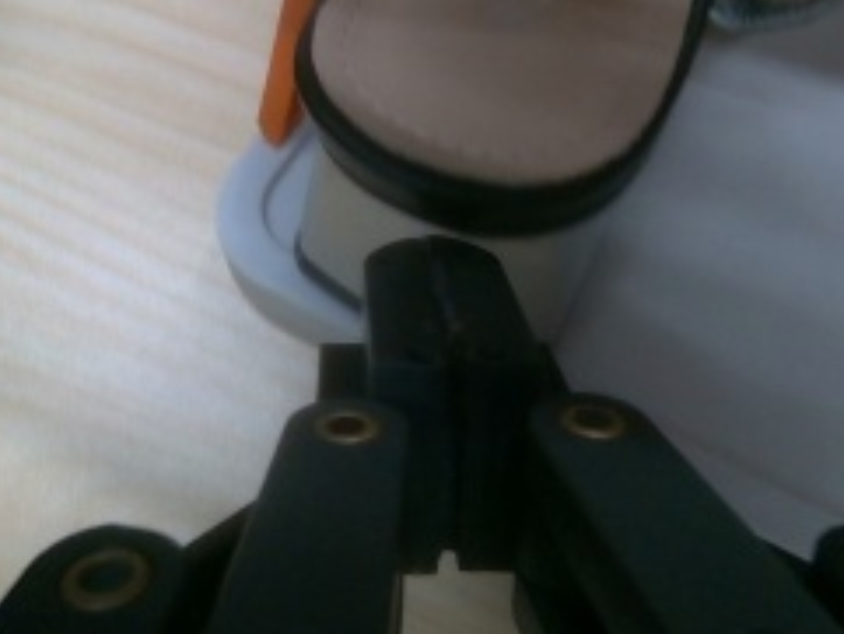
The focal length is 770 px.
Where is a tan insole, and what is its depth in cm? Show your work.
Position in the image: (499, 36)
Edges: (320, 14), (662, 89)
Apparent size = sqrt((662 - 320)**2 + (89 - 14)**2) = 350 px
True size ~ 4.7 cm
Depth = focal length * true size / apparent size = 770 * 4.7 / 350 = 10.3 cm
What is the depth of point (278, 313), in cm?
14.9
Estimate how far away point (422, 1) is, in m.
0.105
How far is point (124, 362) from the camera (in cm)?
15.1
